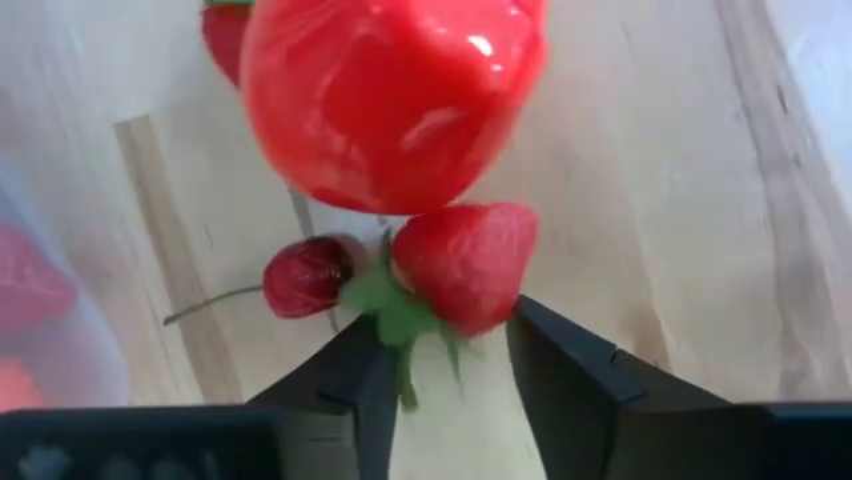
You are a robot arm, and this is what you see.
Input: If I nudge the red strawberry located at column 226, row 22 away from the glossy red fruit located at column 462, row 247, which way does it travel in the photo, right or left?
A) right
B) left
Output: B
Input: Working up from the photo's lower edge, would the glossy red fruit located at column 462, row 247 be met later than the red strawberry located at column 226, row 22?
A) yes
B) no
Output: B
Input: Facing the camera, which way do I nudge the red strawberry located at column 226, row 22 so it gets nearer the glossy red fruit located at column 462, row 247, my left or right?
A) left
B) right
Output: A
